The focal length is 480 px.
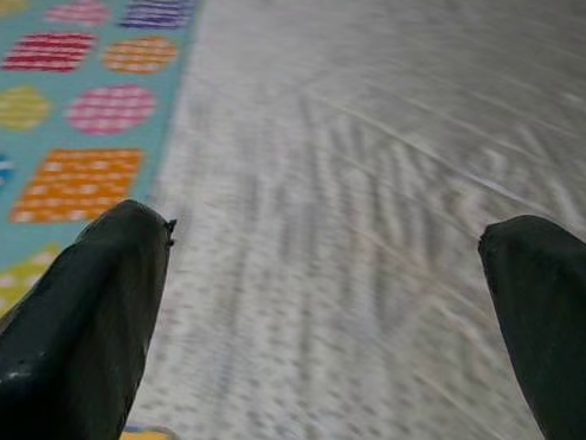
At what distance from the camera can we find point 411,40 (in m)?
0.90

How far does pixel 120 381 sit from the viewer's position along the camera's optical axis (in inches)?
3.03

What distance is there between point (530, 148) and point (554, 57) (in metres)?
0.32

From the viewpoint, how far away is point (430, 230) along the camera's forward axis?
55.5 cm

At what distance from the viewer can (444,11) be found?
3.301 ft

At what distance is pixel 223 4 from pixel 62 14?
315 millimetres

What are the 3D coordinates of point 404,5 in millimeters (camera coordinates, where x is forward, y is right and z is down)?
(1019, 239, -459)

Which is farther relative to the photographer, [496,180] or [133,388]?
[496,180]

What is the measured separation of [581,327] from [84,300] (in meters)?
0.07

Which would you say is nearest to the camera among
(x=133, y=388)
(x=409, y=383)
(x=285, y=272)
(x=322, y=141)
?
(x=133, y=388)

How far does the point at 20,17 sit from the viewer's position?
902 mm

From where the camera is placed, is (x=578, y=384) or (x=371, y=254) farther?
(x=371, y=254)

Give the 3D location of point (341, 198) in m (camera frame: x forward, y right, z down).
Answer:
(0.589, 0.060, -0.026)

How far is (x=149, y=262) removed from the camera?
8.8 cm

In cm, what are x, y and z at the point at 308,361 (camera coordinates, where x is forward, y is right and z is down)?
(43.9, 1.4, 12.7)

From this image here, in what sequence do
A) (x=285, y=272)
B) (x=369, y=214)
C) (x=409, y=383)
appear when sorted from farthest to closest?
(x=369, y=214) → (x=285, y=272) → (x=409, y=383)

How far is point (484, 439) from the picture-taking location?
15.54 inches

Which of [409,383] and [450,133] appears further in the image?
[450,133]

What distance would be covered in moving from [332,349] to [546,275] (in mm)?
383

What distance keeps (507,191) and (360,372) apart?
32.4cm

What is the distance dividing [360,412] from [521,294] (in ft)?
1.15

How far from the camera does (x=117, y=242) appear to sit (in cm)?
7.7

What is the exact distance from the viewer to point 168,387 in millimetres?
418
